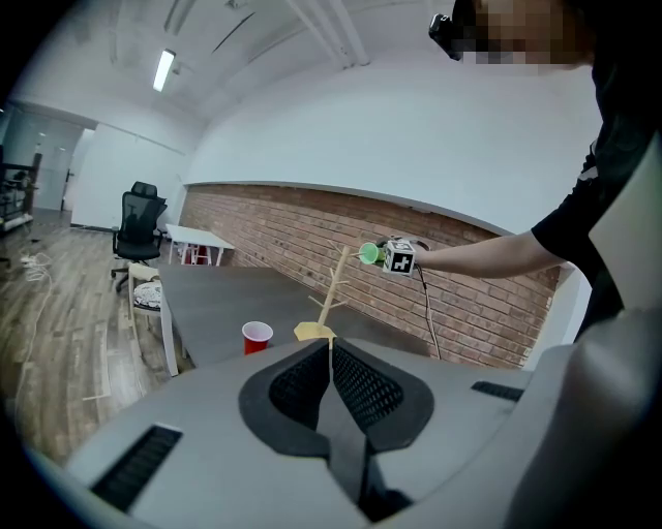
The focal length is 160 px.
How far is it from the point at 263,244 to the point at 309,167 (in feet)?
2.478

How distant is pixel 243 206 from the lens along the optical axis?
5.012ft

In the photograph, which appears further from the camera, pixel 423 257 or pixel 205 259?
pixel 205 259

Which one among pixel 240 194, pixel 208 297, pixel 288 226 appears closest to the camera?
pixel 208 297

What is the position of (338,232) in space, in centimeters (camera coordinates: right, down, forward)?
(6.0, -19.0, 101.5)

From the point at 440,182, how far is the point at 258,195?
1.516m

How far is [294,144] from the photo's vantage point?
1.081 meters

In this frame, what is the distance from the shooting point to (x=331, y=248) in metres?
1.032

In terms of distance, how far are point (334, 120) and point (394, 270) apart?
120.5 centimetres

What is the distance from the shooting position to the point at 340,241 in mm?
1006

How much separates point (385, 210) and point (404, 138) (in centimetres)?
44.2

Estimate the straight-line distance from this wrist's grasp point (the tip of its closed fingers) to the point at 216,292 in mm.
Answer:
665

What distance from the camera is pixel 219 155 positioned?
1.777 meters

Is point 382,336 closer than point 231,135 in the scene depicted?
Yes

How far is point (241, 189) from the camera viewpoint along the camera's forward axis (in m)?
1.585

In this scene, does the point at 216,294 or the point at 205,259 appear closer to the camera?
the point at 216,294

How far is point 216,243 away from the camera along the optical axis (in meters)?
1.411

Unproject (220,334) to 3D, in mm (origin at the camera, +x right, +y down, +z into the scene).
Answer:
(-310, 207, 371)

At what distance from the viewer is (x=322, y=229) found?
107.2cm

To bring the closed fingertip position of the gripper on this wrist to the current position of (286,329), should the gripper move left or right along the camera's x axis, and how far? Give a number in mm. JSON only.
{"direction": "left", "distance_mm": 163}

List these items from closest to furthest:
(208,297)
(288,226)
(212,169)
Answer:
(208,297) < (288,226) < (212,169)

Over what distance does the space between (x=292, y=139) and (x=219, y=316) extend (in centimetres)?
136.9

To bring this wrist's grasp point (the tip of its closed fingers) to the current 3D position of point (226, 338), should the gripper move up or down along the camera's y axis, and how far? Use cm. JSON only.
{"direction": "down", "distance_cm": 16.1}

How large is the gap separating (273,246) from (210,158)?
2313 mm

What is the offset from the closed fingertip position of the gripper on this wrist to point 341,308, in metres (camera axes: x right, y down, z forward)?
(0.063, 0.219, 0.775)

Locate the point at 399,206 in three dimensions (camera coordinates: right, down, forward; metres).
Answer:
(0.414, -0.329, 0.851)

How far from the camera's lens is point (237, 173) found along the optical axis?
56.60 inches
